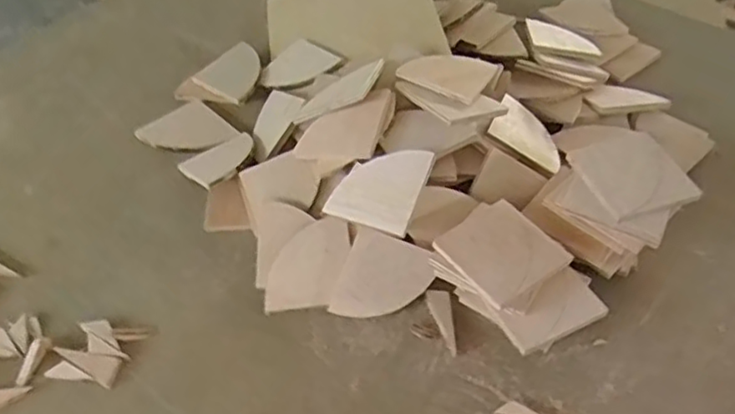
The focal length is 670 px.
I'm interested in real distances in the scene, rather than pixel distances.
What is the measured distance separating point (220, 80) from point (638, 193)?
22.28 inches

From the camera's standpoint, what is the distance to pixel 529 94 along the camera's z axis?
0.884 metres

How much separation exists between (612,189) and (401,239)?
224mm

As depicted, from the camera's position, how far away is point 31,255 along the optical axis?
2.446ft

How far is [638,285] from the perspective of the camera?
71.6cm

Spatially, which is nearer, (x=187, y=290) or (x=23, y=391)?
(x=23, y=391)

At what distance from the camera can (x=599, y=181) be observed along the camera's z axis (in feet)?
2.276

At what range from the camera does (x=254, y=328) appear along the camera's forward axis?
69.2 cm

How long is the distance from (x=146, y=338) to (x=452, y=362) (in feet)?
1.020

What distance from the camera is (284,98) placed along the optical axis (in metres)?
0.863

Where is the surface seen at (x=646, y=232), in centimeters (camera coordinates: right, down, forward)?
(28.1, 2.6, 67.0)

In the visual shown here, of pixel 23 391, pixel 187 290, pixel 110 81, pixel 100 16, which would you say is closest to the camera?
pixel 23 391

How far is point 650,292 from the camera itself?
0.713 metres

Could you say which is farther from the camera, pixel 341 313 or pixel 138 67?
pixel 138 67

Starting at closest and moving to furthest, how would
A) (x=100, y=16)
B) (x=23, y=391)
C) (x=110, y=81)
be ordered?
(x=23, y=391), (x=110, y=81), (x=100, y=16)

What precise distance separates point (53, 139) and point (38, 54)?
0.629ft

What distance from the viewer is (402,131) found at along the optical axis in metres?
0.763

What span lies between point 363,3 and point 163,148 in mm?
356

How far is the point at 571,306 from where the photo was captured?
0.650 metres

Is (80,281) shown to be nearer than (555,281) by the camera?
No

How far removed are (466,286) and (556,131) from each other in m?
0.307

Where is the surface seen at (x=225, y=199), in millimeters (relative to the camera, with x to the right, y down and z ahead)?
(-166, -9, 781)

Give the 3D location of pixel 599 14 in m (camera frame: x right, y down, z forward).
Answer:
(0.355, -0.295, 1.023)
